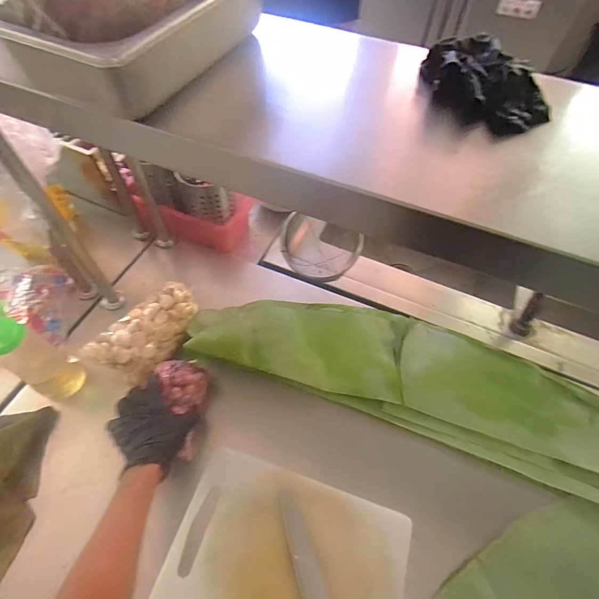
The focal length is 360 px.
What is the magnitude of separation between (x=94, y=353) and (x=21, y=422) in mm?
169

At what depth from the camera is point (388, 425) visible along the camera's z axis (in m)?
0.658

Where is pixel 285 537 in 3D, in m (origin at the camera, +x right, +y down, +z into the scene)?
(-0.022, 0.369, 0.555)

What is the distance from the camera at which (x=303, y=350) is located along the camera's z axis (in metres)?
0.708

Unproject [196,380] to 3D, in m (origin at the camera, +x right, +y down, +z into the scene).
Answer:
(-0.179, 0.140, 0.619)

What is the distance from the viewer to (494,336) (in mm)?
781

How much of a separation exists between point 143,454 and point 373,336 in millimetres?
462

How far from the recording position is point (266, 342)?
2.246ft

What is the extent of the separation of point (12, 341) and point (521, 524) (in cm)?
85.9

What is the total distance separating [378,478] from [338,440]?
96 mm

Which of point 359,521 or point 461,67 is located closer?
point 461,67

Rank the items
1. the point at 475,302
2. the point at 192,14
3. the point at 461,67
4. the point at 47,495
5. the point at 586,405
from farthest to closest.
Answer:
the point at 475,302, the point at 586,405, the point at 47,495, the point at 461,67, the point at 192,14

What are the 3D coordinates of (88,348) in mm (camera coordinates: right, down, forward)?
(-369, 86, 624)

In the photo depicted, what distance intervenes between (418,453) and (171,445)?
422 mm

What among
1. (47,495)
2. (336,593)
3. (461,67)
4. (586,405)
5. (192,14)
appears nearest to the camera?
(192,14)

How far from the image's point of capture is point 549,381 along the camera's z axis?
712mm

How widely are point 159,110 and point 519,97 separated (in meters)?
0.306

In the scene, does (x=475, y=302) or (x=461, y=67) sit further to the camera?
(x=475, y=302)

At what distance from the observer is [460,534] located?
0.597 m

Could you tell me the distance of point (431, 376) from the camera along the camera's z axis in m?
0.714

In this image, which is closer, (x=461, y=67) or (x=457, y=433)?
(x=461, y=67)

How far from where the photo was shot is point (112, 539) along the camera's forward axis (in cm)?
38.5

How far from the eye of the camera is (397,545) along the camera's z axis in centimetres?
55.2
